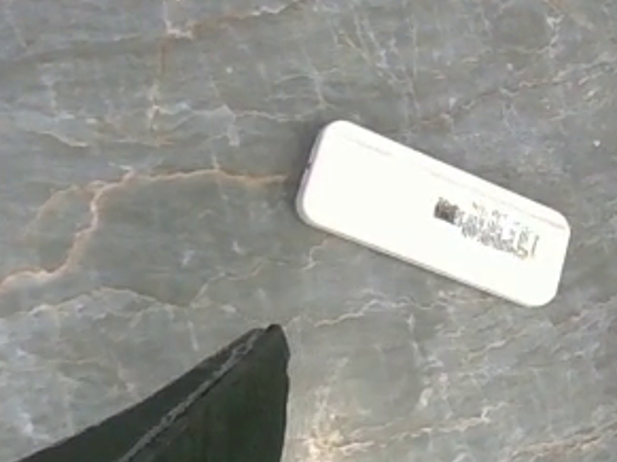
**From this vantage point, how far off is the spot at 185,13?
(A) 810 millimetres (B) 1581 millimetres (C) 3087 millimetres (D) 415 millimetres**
(D)

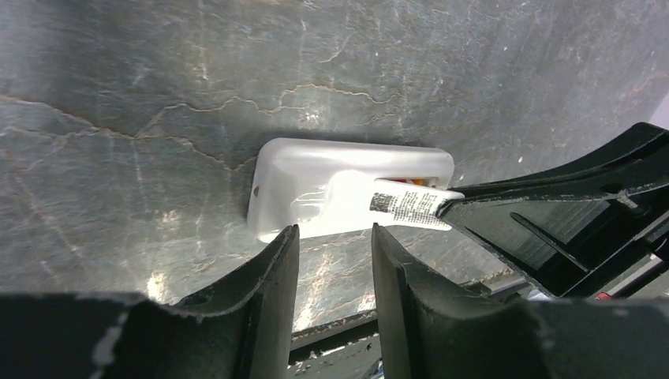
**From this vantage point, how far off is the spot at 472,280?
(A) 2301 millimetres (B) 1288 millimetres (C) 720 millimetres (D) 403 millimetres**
(D)

